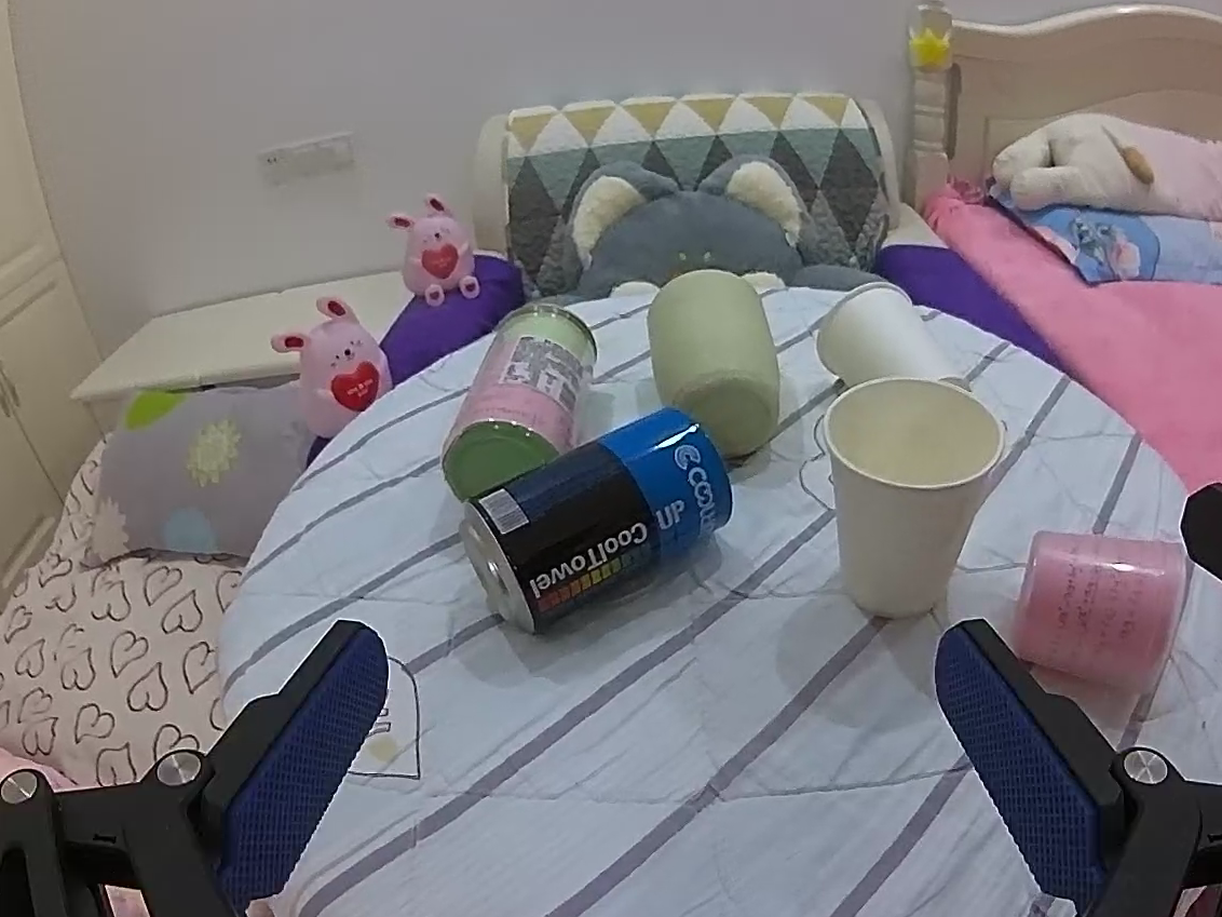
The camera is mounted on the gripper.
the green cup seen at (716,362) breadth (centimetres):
7.0
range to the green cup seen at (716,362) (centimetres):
35.5
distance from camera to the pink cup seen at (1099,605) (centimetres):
20.5
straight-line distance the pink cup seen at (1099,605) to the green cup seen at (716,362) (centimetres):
22.7
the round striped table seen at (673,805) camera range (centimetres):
21.2
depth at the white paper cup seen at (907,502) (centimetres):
22.5
